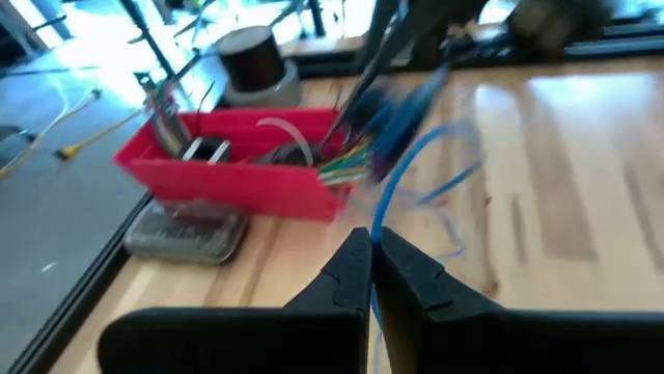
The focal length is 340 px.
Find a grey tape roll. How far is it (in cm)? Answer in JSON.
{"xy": [280, 97], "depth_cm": 55.3}
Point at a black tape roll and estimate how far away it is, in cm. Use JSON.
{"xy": [247, 48], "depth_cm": 50.5}
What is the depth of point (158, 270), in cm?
40.3
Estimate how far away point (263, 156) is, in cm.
42.5
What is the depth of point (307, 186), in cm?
34.4
